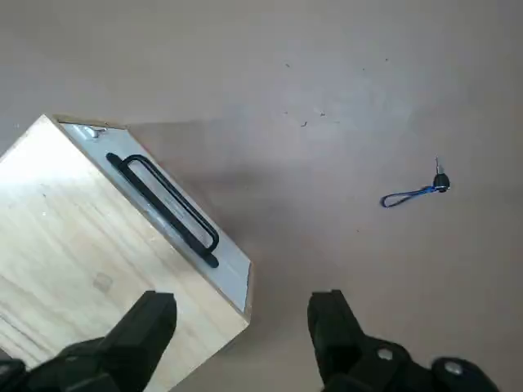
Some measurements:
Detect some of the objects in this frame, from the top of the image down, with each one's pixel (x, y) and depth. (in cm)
key with blue lanyard: [440, 183], 57.0 cm
wooden box: [90, 221], 37.1 cm

